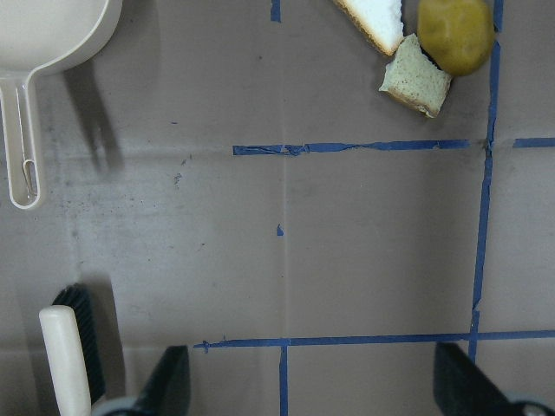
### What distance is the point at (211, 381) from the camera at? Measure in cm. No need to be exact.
51 cm.

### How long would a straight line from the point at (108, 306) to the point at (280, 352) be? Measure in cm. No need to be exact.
22 cm.

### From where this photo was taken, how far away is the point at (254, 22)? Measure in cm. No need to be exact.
43 cm.

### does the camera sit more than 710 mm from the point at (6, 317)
Nope.

